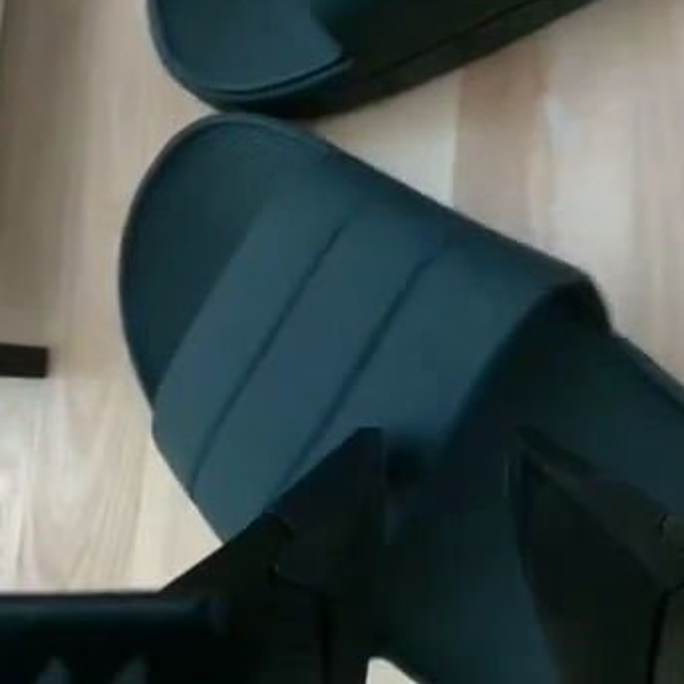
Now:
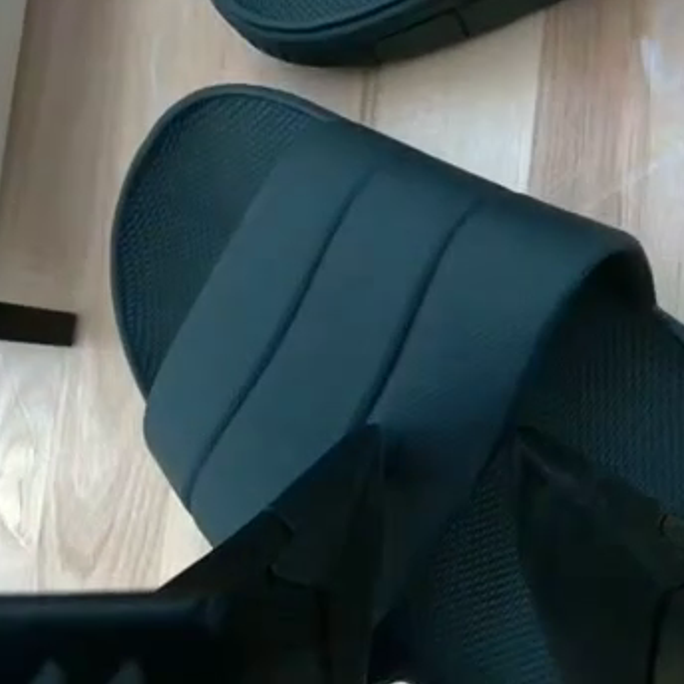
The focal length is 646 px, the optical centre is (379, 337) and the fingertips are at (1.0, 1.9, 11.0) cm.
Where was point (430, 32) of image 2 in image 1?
[358, 91]
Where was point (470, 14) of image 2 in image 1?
[393, 76]
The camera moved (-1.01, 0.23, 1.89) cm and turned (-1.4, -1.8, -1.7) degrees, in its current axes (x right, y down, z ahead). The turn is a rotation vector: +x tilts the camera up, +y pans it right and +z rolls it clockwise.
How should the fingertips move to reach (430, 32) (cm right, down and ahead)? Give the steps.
Same point in image 1: (358, 91)
Lens distortion: small
Corrected for the turn = (358, 91) rotated by (1.4, 1.8, 1.7) degrees = (386, 73)
Disparity in x = 386 - 430 = -44 px
Pixels from centre = 386 - 379 = 7 px
Depth = (focal length * move right - pixels from centre * move ahead) / disparity = (646 * (-1.01) - 7 * 1.89) / (-44) = (-652.46 - 13.23) / (-44) = -665.69 / (-44) = 15.1 cm
Right of the camera = (x - centre x) * depth / focal length = (430 - 379) * 15.1 / 646 = 1.2 cm
Down from the camera = (y - centre y) * depth / focal length = (32 - 337) * 15.1 / 646 = -7.1 cm
Offset = (right, down, depth) - fingertips = (1.2, -7.1, 15.1) - (1.0, 1.9, 11.0) = (0.2, -9.0, 4.1) cm
Between the fingers? no
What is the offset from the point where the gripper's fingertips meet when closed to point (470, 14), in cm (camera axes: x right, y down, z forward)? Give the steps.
Same point in image 1: (393, 76)
Lens distortion: small
Corrected for the turn = (393, 76) rotated by (1.4, 1.8, 1.7) degrees = (422, 58)
Disparity in x = 422 - 470 = -48 px
Pixels from centre = 422 - 379 = 43 px
Depth = (focal length * move right - pixels from centre * move ahead) / disparity = (646 * (-1.01) - 43 * 1.89) / (-48) = (-652.46 - 81.27) / (-48) = -733.73 / (-48) = 15.3 cm
Right of the camera = (x - centre x) * depth / focal length = (470 - 379) * 15.3 / 646 = 2.2 cm
Down from the camera = (y - centre y) * depth / focal length = (14 - 337) * 15.3 / 646 = -7.7 cm
Offset = (right, down, depth) - fingertips = (2.2, -7.7, 15.3) - (1.0, 1.9, 11.0) = (1.2, -9.6, 4.3) cm
Between the fingers? no
